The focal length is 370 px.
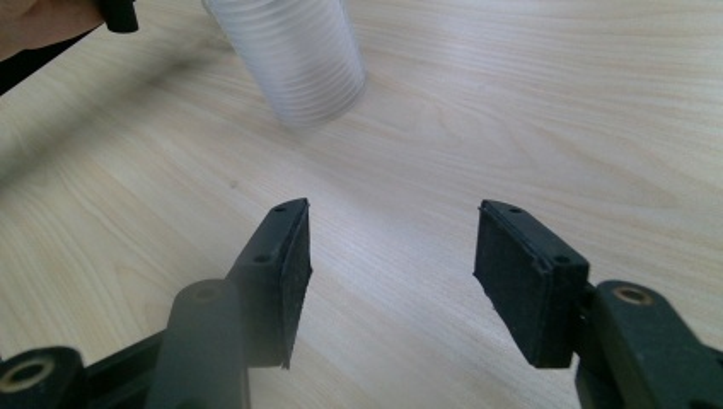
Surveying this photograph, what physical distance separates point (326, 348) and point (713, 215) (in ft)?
0.535

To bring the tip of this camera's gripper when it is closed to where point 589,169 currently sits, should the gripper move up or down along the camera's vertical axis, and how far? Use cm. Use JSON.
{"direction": "up", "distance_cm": 2.2}

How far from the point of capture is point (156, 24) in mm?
419

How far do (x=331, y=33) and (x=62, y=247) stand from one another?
0.222 meters

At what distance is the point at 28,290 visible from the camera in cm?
22.8

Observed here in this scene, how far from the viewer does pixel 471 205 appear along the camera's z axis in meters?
0.176

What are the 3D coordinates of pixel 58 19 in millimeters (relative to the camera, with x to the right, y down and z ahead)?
(-227, -139, 277)

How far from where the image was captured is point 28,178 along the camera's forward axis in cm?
30.6

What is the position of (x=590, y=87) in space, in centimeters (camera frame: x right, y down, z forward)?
(12.2, -6.2, 19.6)

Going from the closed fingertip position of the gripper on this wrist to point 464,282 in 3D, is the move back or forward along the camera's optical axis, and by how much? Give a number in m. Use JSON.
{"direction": "forward", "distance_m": 0.044}

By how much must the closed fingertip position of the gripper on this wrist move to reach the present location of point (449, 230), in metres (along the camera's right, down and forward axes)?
(0.032, 0.006, 0.059)

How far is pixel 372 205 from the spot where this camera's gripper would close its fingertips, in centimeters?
8.0

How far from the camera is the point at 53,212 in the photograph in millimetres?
268

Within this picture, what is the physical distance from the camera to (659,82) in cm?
18.6

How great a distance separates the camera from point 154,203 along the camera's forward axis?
0.793 feet

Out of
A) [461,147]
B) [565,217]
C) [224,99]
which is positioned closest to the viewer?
[565,217]

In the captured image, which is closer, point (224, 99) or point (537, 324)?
point (537, 324)

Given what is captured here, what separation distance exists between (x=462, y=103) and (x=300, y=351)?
159 millimetres

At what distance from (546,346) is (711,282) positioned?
0.105 meters

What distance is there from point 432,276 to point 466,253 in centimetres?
1.9

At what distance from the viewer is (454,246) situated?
16.7 centimetres

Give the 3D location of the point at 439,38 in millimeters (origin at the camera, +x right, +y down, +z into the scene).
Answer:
(54, -115, 257)

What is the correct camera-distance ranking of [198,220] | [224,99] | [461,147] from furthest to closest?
[224,99] > [198,220] > [461,147]

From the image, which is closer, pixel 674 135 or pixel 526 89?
pixel 674 135

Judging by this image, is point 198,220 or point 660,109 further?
point 198,220

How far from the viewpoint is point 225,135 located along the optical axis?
0.262 metres

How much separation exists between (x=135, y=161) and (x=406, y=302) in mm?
234
